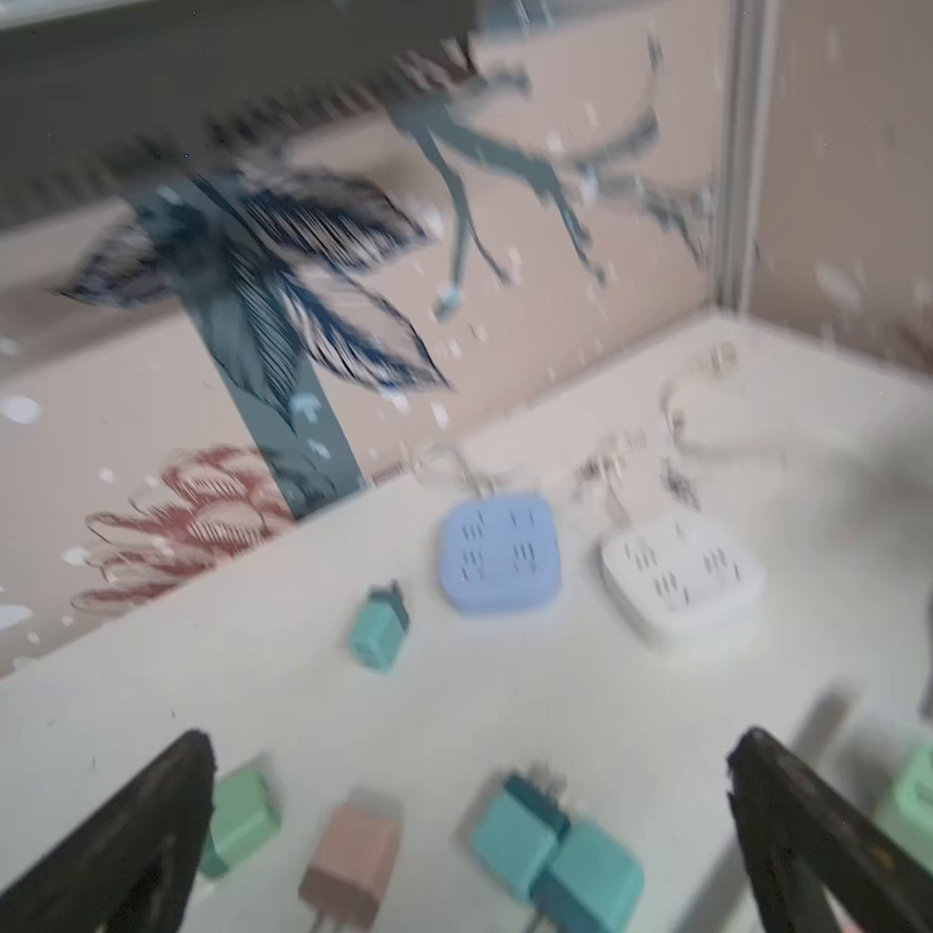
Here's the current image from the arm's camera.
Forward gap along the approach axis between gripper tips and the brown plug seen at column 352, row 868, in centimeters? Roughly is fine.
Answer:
11 centimeters
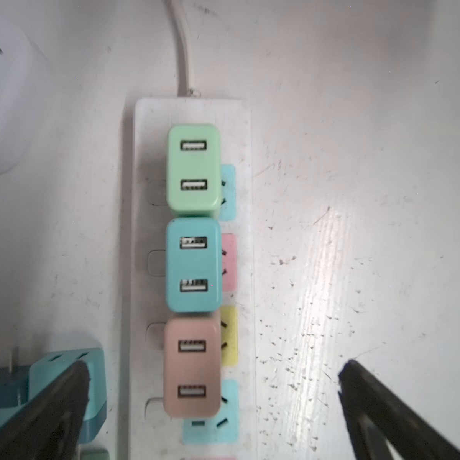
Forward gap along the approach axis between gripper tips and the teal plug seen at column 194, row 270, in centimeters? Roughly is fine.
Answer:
4 centimeters
